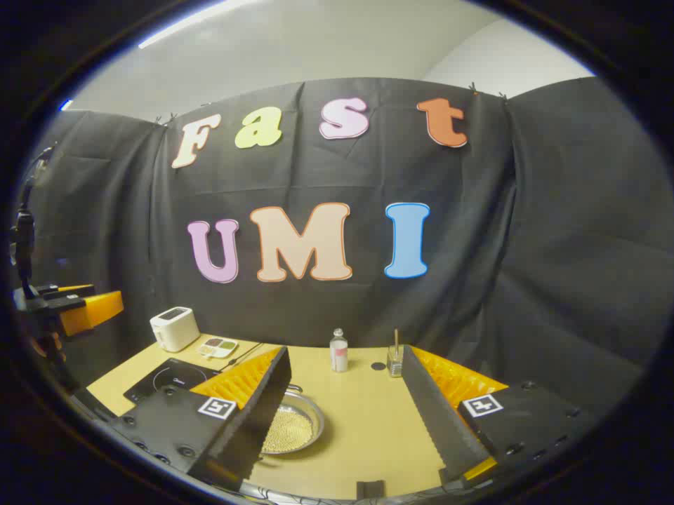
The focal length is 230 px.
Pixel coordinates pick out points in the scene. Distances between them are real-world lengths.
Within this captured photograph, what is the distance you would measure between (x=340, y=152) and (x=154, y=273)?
116.0cm

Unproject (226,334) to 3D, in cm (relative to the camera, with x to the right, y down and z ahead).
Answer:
(-54.0, 44.2, 93.5)

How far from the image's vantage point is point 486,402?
6.0 cm

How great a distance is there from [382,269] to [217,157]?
87.4cm

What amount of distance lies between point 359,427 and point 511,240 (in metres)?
0.881

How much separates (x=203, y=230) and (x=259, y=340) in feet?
2.006

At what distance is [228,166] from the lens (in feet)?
2.638

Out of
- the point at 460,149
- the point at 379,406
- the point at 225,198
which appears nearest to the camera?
the point at 379,406

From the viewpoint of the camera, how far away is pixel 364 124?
0.713 metres

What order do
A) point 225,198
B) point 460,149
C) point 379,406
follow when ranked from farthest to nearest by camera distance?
point 225,198
point 460,149
point 379,406

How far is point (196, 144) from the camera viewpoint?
806 millimetres

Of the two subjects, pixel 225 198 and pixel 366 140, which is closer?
pixel 366 140

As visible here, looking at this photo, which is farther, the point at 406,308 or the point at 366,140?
the point at 406,308

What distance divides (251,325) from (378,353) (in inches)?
22.07

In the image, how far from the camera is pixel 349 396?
0.553 metres

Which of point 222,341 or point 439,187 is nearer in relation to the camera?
point 439,187

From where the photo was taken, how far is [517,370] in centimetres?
51.5

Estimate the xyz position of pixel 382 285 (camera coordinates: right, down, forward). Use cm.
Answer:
(16.9, 14.1, 82.3)

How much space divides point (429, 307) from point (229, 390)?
0.845 m

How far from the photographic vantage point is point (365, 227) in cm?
78.6

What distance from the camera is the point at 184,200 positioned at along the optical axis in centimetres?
85.5

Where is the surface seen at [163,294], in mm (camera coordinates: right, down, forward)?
(-957, 248, 949)

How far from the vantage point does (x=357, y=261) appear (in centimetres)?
81.3
